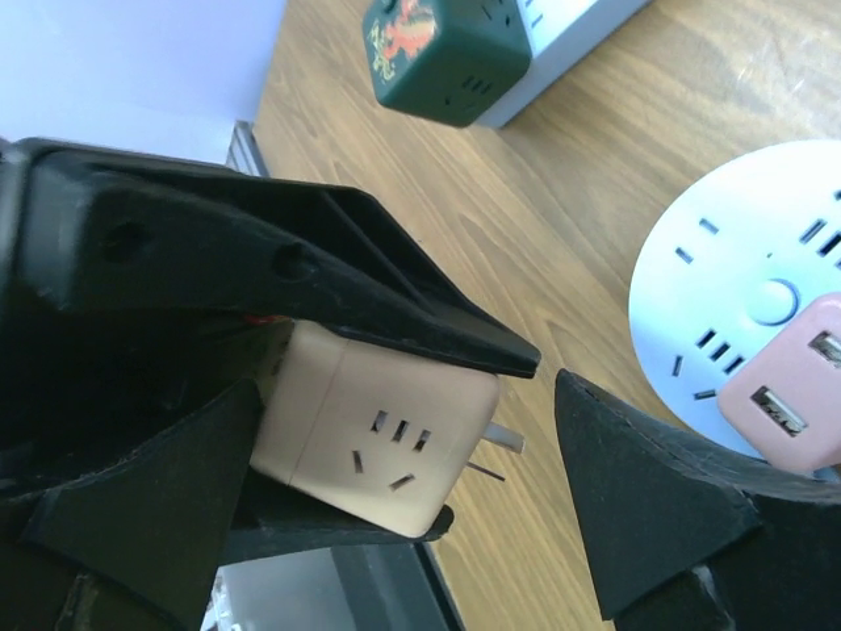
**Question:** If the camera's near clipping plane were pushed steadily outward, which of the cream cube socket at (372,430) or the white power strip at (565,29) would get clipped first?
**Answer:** The cream cube socket

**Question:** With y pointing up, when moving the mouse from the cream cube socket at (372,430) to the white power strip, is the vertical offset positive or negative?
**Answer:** Positive

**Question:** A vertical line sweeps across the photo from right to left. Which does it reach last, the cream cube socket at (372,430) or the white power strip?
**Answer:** The cream cube socket

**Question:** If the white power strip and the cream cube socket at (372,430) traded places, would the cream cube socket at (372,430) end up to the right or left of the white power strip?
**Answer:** Right

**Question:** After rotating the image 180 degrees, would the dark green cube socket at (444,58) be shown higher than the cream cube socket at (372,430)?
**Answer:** No

